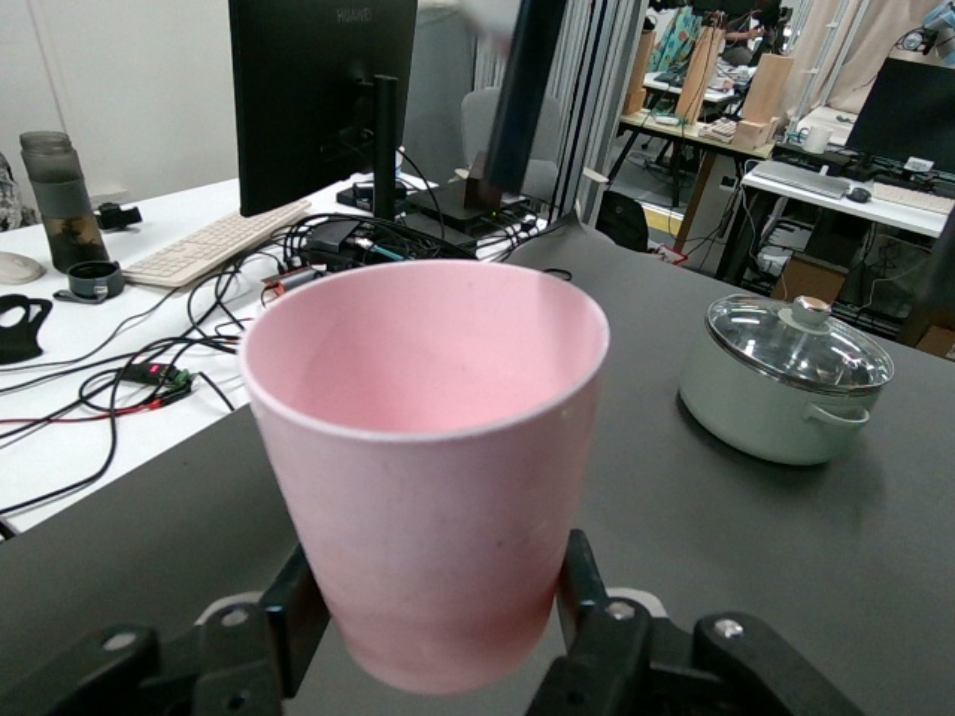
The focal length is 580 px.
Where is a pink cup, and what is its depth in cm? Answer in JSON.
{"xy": [423, 391], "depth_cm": 15.5}
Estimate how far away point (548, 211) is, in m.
1.385
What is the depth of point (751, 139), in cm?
235.4
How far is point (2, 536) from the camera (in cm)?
56.5
